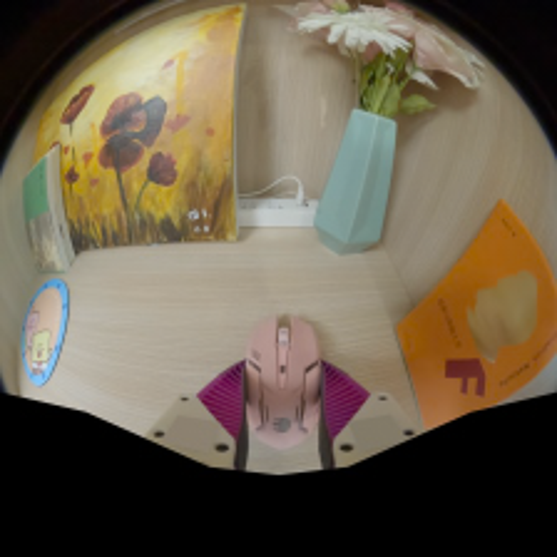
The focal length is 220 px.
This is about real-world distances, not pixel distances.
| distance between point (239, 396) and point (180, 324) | 14.3 centimetres. |
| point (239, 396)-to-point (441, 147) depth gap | 5.7 centimetres. |
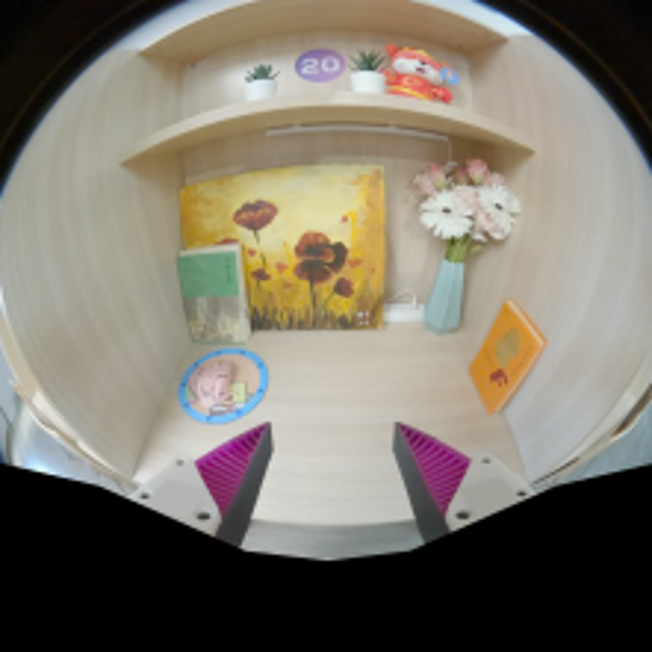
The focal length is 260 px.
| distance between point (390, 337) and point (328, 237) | 28.3 centimetres. |
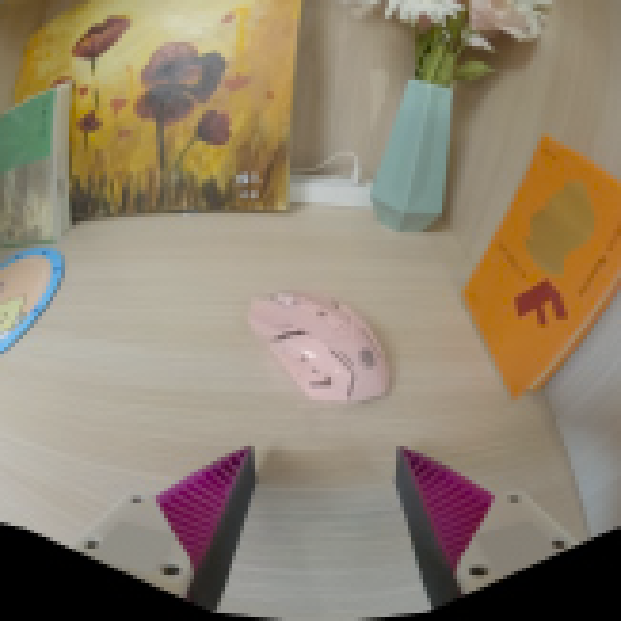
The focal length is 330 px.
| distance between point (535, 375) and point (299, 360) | 18.4 centimetres. |
